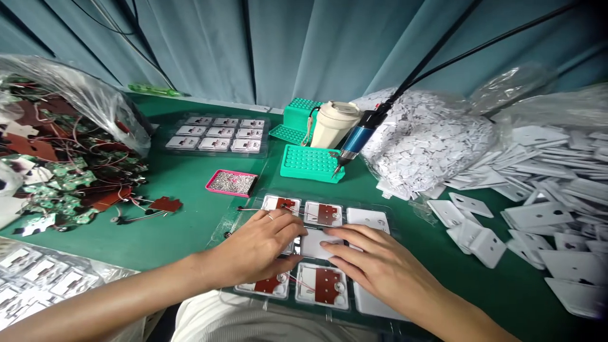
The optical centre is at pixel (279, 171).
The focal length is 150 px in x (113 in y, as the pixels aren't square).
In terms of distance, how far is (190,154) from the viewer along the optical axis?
0.363m

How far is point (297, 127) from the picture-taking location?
49.2 centimetres

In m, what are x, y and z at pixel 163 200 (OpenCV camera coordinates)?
(-0.222, 0.073, 0.287)

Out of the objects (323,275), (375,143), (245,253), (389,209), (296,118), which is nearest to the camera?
(245,253)

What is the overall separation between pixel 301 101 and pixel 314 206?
40.3cm

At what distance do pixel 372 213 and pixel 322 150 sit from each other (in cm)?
20.2

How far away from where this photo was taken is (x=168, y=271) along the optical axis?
163mm

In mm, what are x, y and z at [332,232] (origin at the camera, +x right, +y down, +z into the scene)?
(83, 128, 237)

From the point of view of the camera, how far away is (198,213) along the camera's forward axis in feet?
0.916

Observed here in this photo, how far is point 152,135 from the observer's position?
0.398 m

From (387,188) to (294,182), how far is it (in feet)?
0.691

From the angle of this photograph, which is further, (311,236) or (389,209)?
(389,209)

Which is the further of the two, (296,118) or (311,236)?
(296,118)

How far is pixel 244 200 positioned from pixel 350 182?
0.807 feet

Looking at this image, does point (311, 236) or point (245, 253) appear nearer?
point (245, 253)

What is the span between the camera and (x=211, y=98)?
59.6 centimetres

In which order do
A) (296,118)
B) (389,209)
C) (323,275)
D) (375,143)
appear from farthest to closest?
(296,118)
(375,143)
(389,209)
(323,275)

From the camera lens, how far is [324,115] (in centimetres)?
31.2

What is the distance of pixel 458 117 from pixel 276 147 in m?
0.398

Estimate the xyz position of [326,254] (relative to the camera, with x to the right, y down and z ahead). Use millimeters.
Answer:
(73, 169, 230)

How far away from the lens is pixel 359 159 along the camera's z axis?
1.286ft

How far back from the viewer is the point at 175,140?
1.273ft

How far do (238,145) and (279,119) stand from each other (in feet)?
0.745
